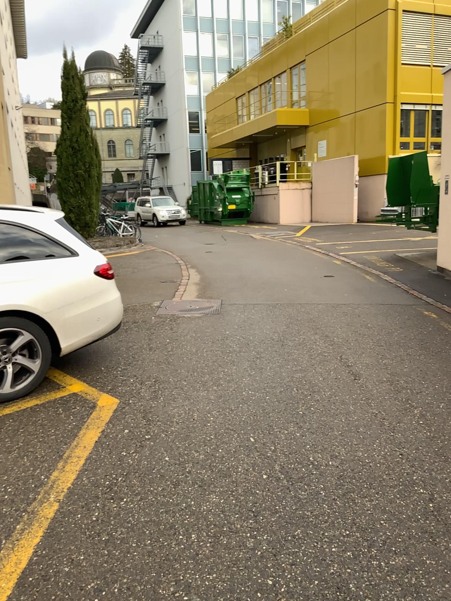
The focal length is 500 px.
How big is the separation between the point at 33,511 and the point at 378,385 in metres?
2.65

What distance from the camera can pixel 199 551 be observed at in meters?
2.19

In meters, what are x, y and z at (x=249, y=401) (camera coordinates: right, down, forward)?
(0.18, 0.79, 3.71)

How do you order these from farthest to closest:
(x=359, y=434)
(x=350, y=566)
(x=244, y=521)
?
1. (x=359, y=434)
2. (x=244, y=521)
3. (x=350, y=566)

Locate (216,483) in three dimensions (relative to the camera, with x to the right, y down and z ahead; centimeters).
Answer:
(-5, 102, 269)

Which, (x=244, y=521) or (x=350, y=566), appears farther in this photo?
(x=244, y=521)

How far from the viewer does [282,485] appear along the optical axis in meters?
2.66

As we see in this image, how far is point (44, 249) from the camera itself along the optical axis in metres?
4.18

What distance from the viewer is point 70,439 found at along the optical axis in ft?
10.4

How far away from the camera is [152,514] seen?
8.02 feet

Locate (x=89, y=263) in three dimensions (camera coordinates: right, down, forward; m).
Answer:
(-1.12, -0.26, 4.16)

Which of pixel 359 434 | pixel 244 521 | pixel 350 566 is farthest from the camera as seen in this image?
pixel 359 434

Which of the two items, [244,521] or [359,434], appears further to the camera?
[359,434]

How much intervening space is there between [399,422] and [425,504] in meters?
0.89

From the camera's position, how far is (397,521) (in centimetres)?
237

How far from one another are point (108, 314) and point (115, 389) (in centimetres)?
72

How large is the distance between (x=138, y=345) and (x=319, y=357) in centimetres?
173

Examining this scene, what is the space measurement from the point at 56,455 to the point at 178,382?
1.27m

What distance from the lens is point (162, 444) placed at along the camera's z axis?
10.2 feet

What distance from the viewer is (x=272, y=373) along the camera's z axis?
4.23 meters

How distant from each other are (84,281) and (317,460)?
7.65 ft

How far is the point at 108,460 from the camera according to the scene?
2924 mm
